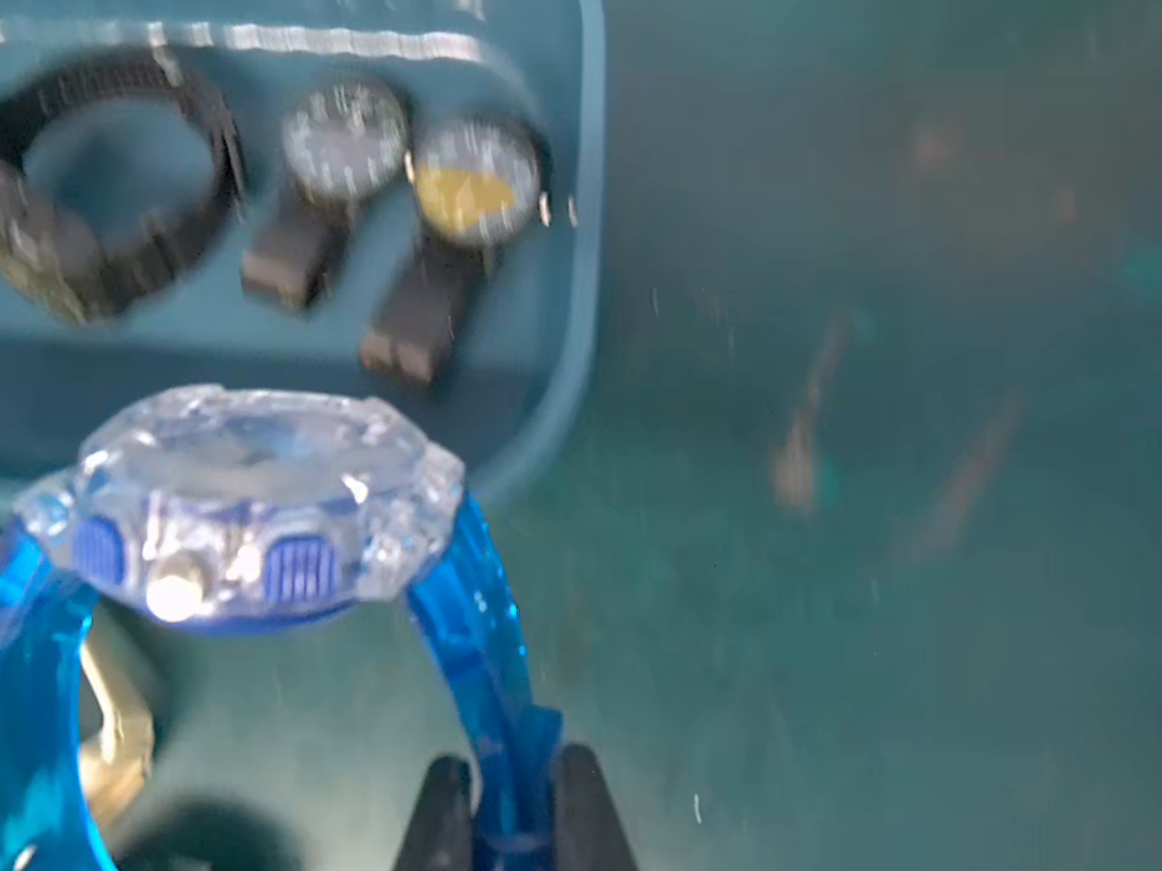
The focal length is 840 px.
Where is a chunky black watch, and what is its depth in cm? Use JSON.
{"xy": [30, 240], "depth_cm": 22.2}
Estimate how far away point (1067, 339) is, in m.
0.252
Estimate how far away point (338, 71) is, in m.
0.277
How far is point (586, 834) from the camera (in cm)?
7.9
